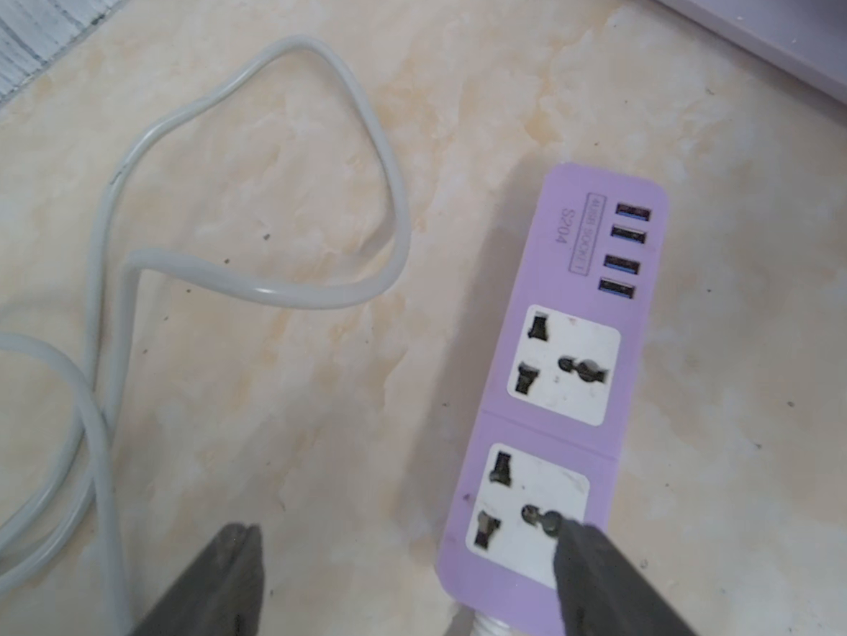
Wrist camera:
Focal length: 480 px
What's the end-to-end length of the short lilac power strip located at (x=538, y=473)? -> approx. 14.3 centimeters
Can you tell how far the short lilac power strip located at (x=538, y=473) is from the camera? -> approx. 14.9 centimeters
